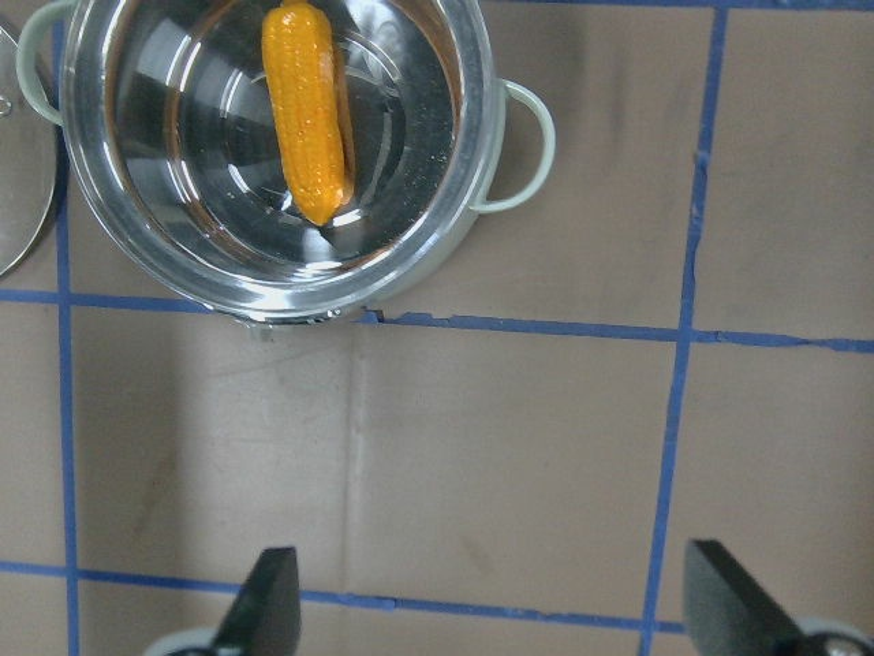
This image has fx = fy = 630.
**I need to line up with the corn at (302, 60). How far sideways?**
left by 95 mm

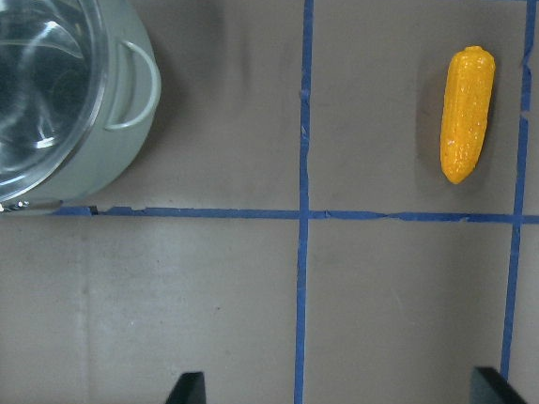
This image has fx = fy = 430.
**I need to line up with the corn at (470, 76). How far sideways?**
right by 152 mm

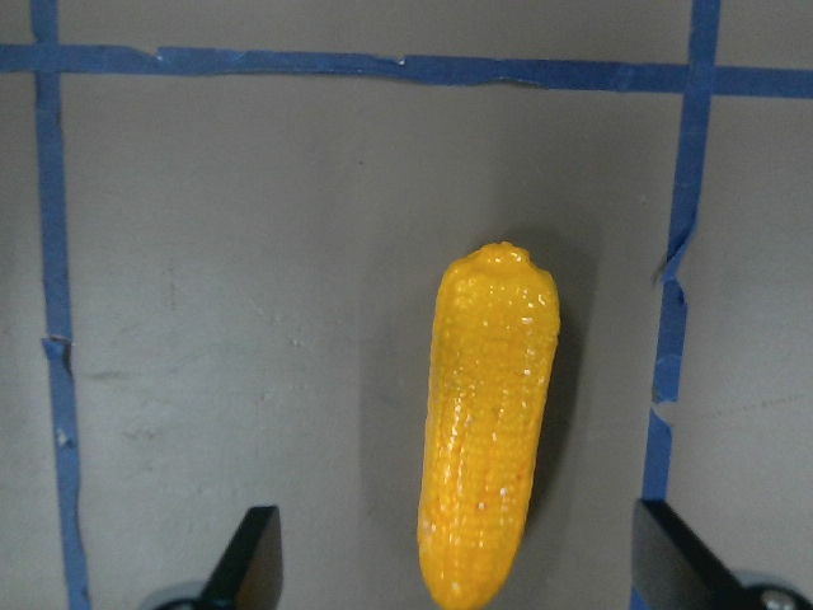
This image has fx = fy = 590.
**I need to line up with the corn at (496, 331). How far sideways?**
right by 15 mm

